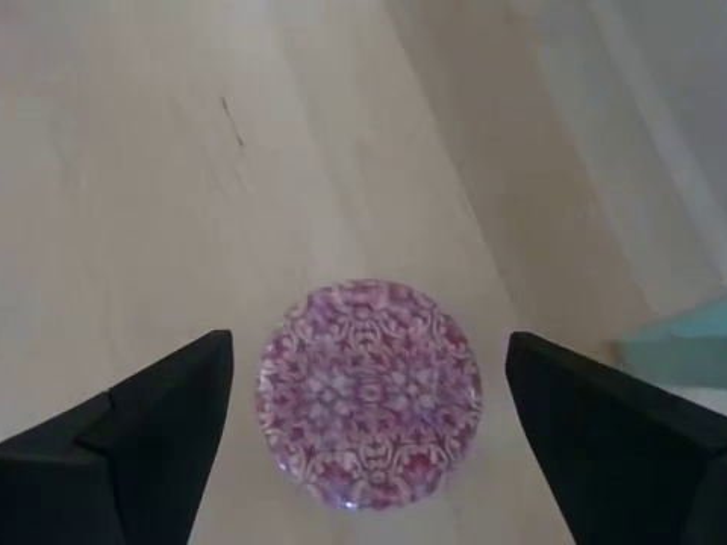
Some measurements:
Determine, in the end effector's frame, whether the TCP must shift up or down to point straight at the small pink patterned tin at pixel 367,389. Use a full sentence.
In the end effector's frame, the vertical direction toward the small pink patterned tin at pixel 367,389 is down.

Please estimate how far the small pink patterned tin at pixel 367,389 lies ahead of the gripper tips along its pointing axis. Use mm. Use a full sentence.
In the pointing direction, the distance still to close between the jaws and the small pink patterned tin at pixel 367,389 is 17 mm.

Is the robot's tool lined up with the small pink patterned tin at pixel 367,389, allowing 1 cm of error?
No.

